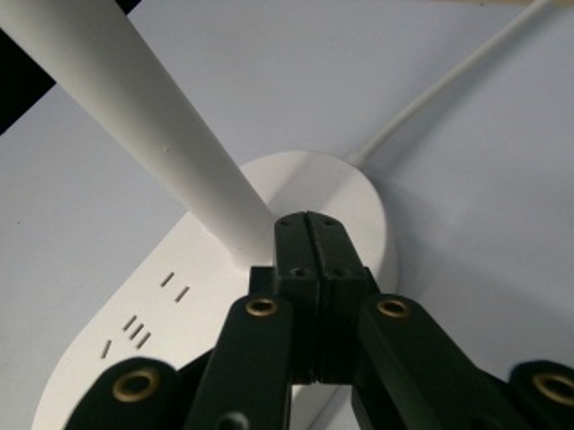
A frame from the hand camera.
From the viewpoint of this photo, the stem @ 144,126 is 9.6 cm away.
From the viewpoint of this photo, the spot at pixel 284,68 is 27.2 cm away.
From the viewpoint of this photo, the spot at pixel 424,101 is 20.0 cm away.
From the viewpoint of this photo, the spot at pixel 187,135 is 10.5 cm away.
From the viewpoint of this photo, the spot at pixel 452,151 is 18.6 cm away.
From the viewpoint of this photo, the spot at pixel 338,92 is 23.8 cm away.
